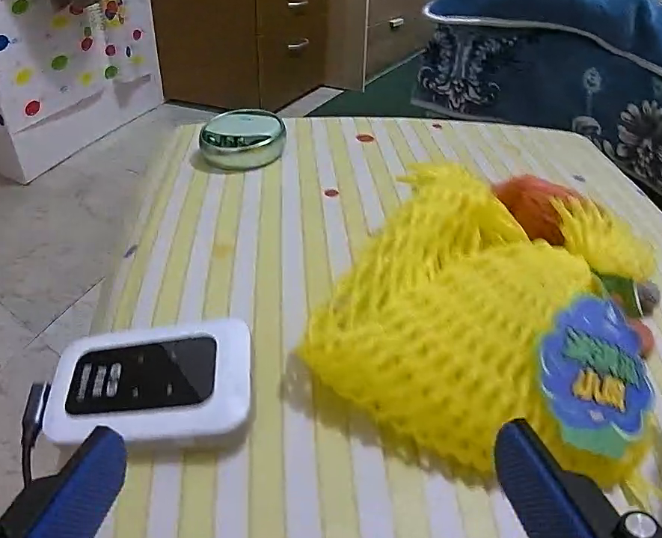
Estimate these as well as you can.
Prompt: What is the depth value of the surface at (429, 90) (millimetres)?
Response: 614 mm

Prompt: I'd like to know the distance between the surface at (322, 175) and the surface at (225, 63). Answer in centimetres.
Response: 119.9 cm

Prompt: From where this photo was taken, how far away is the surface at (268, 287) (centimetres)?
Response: 24.4 cm

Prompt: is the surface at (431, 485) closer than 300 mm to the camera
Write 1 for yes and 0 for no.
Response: 1

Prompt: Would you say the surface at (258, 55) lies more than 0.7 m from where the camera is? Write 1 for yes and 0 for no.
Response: 1

